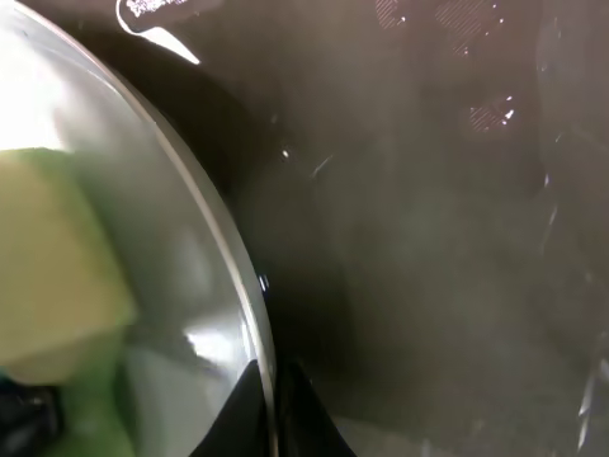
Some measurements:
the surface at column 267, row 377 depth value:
3 in
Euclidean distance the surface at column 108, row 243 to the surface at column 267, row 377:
2 in
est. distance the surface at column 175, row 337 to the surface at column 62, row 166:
2 in
